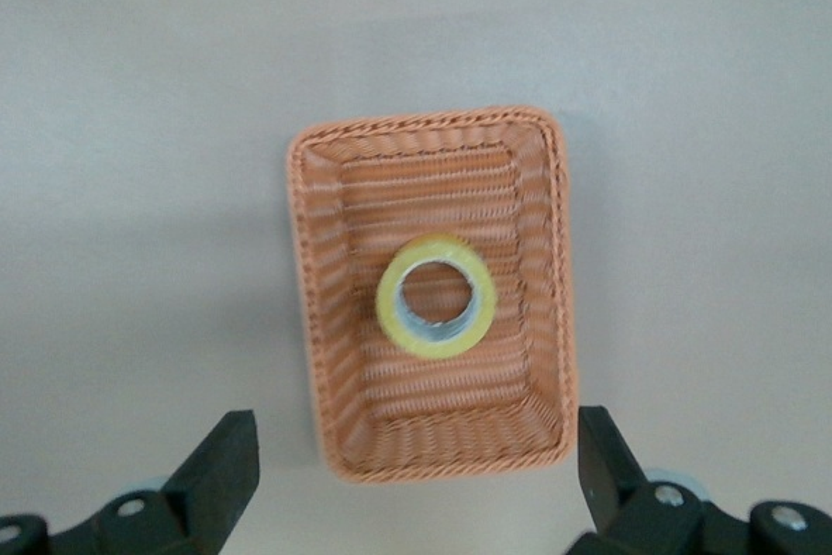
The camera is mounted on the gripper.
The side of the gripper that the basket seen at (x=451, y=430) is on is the right.
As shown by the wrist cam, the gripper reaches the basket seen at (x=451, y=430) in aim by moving down.
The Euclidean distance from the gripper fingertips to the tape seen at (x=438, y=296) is 39.2 cm.
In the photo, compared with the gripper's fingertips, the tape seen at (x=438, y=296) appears higher.
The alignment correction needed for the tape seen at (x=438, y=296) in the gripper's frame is 0.1 cm to the left and 6.4 cm down.
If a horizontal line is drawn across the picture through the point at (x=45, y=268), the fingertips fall below it.
